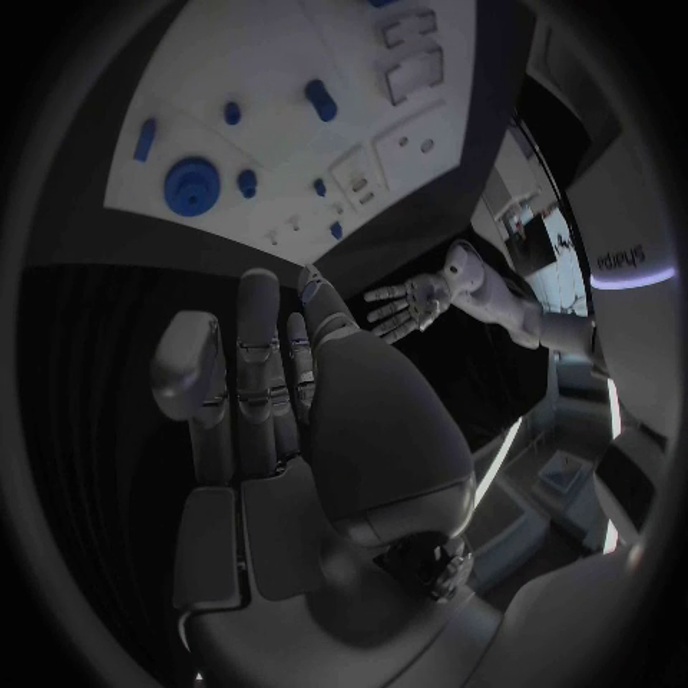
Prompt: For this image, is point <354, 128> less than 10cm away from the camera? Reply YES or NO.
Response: NO

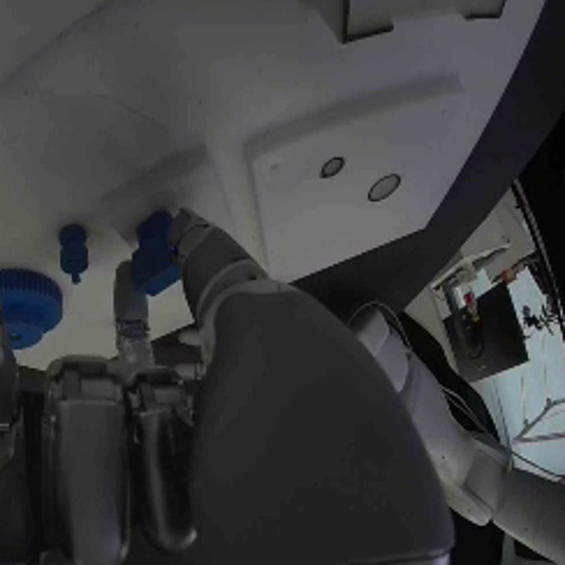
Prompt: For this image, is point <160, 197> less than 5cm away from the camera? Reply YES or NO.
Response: NO

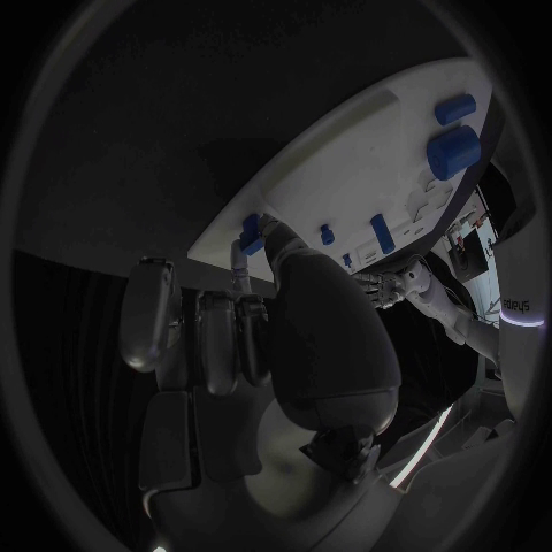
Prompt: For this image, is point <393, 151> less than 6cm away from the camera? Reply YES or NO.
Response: NO

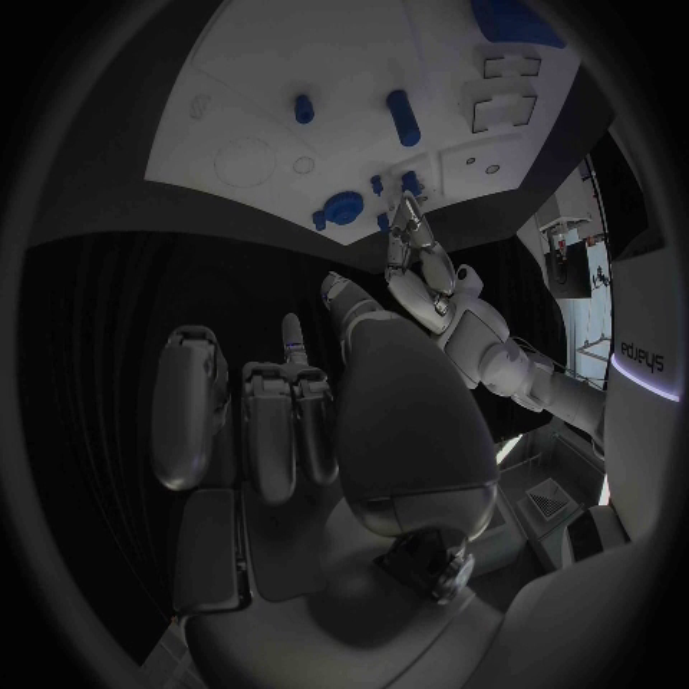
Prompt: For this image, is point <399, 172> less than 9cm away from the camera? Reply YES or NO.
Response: NO

